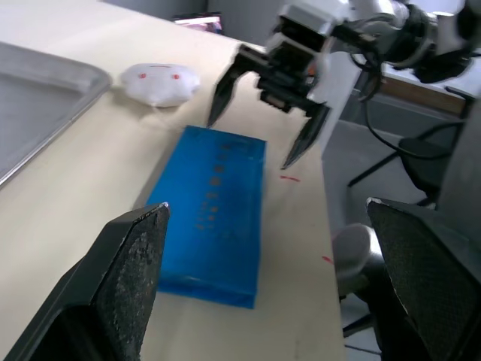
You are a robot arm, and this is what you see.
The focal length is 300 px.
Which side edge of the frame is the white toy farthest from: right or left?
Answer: right
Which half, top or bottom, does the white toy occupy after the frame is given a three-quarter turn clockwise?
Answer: bottom
